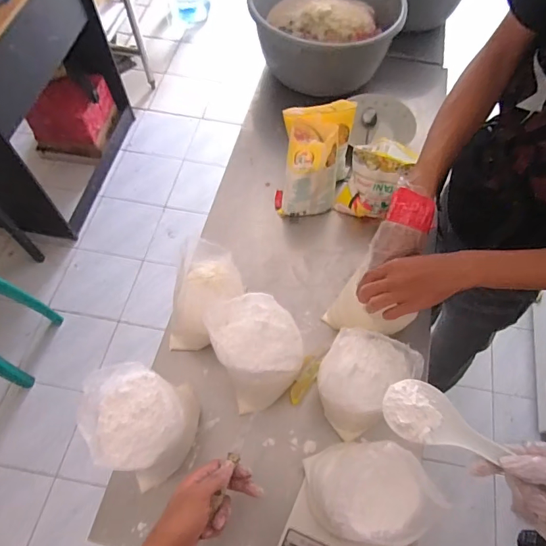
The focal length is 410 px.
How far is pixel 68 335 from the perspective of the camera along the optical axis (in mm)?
1647

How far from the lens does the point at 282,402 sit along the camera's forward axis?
2.293ft

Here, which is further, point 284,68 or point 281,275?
point 284,68

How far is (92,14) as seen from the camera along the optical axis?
191.2 centimetres

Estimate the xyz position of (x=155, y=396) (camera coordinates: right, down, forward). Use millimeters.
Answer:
(-158, 171, 547)

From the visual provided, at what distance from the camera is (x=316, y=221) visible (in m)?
0.929

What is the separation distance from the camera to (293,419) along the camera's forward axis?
69.5 cm

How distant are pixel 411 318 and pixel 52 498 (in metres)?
1.365

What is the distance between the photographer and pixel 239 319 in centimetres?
63.2

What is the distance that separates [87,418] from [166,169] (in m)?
1.814

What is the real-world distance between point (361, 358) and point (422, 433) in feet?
0.674

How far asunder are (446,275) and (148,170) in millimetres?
1886

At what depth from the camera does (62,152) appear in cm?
209.1

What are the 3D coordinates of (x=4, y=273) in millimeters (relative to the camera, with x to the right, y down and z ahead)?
(-1194, 19, 1912)

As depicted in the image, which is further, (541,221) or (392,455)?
(541,221)

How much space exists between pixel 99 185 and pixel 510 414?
81.18 inches

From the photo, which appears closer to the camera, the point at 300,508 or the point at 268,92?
the point at 300,508

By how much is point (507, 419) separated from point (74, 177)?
7.244 feet

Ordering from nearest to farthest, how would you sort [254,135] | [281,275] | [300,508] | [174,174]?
1. [300,508]
2. [281,275]
3. [254,135]
4. [174,174]

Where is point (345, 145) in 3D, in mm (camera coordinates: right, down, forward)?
(155, -261, 902)

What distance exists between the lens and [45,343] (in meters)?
1.629

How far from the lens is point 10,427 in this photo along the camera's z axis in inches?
58.25

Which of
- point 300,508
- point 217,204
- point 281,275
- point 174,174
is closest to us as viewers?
point 300,508
